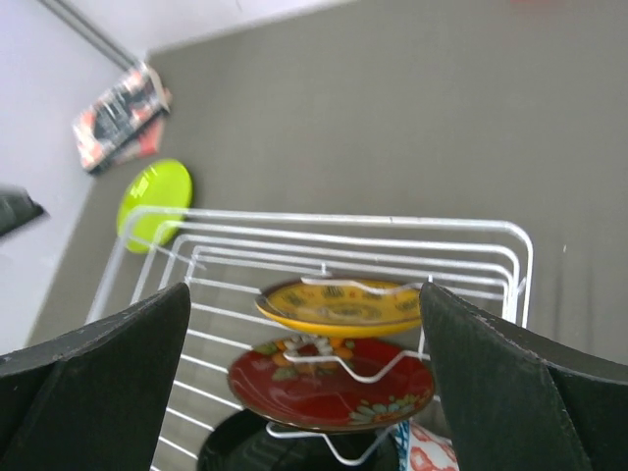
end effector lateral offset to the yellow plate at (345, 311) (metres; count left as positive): -0.030
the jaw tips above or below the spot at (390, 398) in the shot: above
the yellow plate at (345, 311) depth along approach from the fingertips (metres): 0.076
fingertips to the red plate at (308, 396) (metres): 0.145
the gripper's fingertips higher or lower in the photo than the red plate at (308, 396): higher
